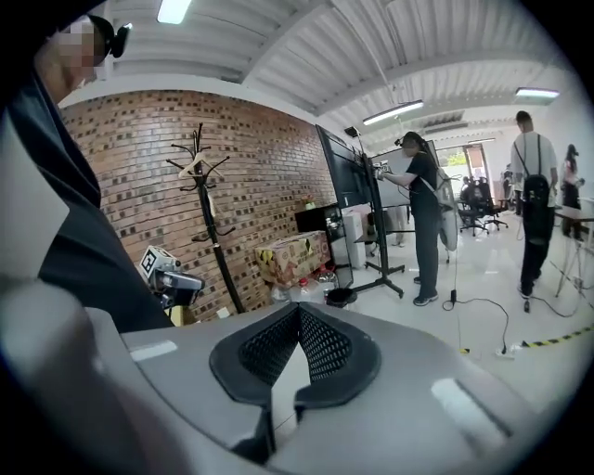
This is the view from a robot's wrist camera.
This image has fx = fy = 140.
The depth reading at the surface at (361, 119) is 2.6 meters.
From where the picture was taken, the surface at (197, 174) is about 0.7 meters away.
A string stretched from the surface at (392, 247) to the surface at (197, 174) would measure 3.1 meters.
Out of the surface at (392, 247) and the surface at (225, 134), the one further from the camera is the surface at (392, 247).
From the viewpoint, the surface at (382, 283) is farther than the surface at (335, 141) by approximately 0.3 meters.
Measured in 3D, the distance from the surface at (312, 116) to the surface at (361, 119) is 1.5 meters.
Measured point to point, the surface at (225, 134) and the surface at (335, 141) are 1.0 meters apart.
